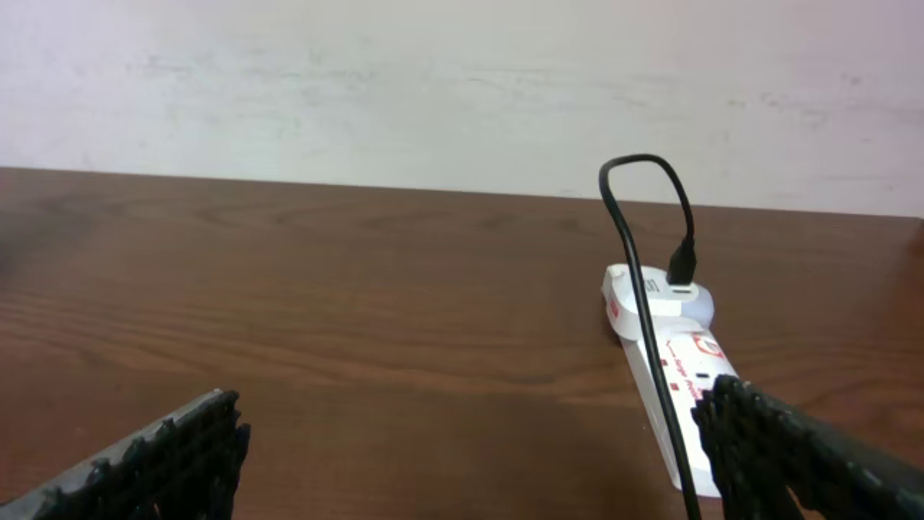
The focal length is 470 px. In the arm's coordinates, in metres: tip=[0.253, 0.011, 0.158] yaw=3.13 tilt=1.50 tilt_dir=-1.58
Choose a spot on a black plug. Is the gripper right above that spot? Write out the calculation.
Black plug: at (682, 267)
Going straight down, the gripper lands: below the picture
Gap right in the picture: about 0.161 m
Gap up in the picture: about 0.228 m
Picture right, in the arm's axes = (cos(yaw), sin(yaw)) = (cos(3.13), sin(3.13)) = (-1.000, 0.012)
Picture up, in the arm's axes = (-sin(yaw), cos(yaw)) = (-0.012, -1.000)
Move = gap right * picture right + gap up * picture up = 0.161 * (-1.000, 0.012) + 0.228 * (-0.012, -1.000) = (-0.164, -0.226) m
New position = tip + move = (0.253, 0.011) + (-0.164, -0.226) = (0.089, -0.215) m
Length of the move = sqrt((-0.164)^2 + (-0.226)^2) = 0.279 m
Lined up (within 0.02 m)? 0.279 >= 0.02, so no
